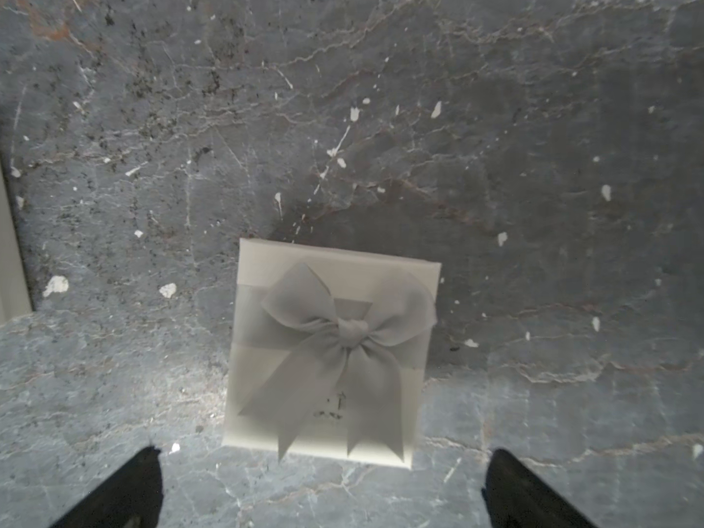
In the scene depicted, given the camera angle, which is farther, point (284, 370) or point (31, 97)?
point (31, 97)

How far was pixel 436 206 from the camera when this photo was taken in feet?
0.514

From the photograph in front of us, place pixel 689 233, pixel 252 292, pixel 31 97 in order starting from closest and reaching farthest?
1. pixel 252 292
2. pixel 31 97
3. pixel 689 233

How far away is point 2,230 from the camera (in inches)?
5.25

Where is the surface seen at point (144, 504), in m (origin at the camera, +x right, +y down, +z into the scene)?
(-0.054, 0.058, 0.079)

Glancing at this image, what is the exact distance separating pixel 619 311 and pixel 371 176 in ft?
0.435

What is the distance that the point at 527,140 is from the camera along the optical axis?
15.8 cm

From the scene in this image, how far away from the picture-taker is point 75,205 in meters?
0.144

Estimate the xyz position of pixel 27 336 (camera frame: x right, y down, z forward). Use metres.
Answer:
(-0.155, 0.032, 0.145)

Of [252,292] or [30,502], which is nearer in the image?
[252,292]

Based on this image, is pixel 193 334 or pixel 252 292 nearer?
pixel 252 292

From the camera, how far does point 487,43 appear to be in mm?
155

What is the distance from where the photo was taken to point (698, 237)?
0.547 feet

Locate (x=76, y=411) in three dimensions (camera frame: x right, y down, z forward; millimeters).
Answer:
(-134, 67, 149)

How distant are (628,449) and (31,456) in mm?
294

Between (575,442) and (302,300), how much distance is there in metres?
0.154

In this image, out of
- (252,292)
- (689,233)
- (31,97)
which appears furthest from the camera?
(689,233)

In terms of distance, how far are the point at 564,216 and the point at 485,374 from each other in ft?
0.257

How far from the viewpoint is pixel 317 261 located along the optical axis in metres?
0.116

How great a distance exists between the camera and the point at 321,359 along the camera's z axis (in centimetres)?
11.7

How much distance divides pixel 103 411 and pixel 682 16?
317 mm

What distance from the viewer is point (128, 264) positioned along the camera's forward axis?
14.7cm

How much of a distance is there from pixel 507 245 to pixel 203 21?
0.549 feet
